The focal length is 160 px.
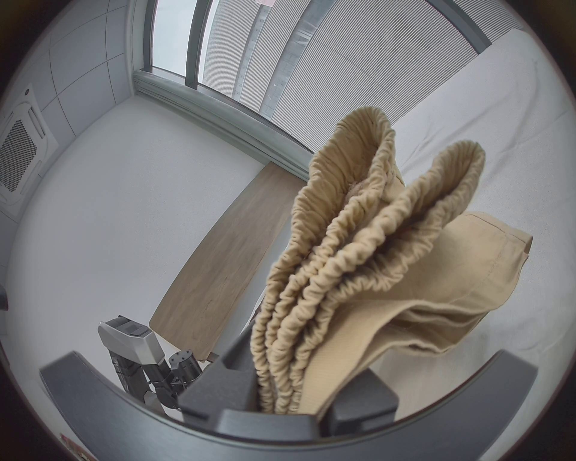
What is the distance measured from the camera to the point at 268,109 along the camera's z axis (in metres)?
1.032

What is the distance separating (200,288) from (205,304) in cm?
9.7

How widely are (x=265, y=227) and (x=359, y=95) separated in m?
1.043

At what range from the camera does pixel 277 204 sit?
1156 millimetres

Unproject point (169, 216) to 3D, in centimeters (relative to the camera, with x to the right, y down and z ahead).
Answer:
(-78.1, -9.5, 88.3)

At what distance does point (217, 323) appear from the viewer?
2.520 ft

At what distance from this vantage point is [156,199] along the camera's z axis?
0.870 meters

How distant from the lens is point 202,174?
106.9 cm

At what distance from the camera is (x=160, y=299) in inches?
28.05

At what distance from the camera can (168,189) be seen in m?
0.924

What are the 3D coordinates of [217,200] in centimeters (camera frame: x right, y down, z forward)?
(-50.2, -22.1, 106.2)

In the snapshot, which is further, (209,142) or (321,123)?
(209,142)

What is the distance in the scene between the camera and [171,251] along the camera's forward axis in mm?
829

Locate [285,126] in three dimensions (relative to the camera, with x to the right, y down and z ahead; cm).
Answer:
(-1.7, -82.8, 109.9)

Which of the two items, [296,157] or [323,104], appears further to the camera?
[296,157]

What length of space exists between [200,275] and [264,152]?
3.363ft

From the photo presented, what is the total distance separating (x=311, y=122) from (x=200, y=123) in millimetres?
1000

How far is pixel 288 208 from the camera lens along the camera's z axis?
3.856ft

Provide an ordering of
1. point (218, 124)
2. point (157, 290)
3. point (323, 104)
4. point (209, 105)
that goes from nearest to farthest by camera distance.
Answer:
point (157, 290) < point (323, 104) < point (209, 105) < point (218, 124)

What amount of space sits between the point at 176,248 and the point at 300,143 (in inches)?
46.78

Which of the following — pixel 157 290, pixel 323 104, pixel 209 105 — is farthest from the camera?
pixel 209 105

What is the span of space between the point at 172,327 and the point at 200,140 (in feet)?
4.646
